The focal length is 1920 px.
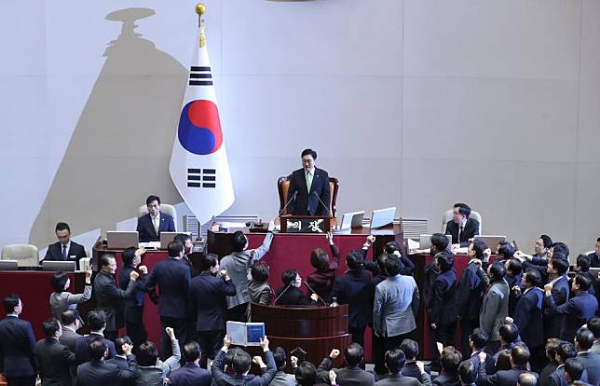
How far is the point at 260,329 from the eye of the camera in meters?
15.7

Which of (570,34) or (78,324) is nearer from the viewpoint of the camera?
(78,324)

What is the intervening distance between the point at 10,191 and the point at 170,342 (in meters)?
7.68

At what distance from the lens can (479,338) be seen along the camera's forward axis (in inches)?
604

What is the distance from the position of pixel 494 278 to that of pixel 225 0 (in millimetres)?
8561

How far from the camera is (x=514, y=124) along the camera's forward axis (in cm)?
2555

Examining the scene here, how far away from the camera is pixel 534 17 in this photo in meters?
25.2

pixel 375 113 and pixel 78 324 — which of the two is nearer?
pixel 78 324

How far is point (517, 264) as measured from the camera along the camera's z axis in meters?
18.2

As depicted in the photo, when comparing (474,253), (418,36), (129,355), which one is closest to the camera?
(129,355)

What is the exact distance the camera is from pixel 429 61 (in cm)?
2537

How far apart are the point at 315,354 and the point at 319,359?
2.5 inches

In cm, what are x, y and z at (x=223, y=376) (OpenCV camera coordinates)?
(-59, 140, 1472)

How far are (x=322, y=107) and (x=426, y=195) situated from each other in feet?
5.94

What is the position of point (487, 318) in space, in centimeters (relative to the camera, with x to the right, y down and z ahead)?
(175, 117, 1795)

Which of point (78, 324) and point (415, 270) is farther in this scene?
point (415, 270)

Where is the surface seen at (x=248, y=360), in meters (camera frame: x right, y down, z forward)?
(-0.39, 1.27, 14.64)

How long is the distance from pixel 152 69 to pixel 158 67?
9 cm

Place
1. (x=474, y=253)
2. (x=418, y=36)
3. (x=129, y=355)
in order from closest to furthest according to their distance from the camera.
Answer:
(x=129, y=355)
(x=474, y=253)
(x=418, y=36)

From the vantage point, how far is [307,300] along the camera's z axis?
1750 centimetres

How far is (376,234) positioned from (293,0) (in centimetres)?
606

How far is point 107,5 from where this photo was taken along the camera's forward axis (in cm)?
2542

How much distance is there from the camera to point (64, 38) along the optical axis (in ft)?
83.6
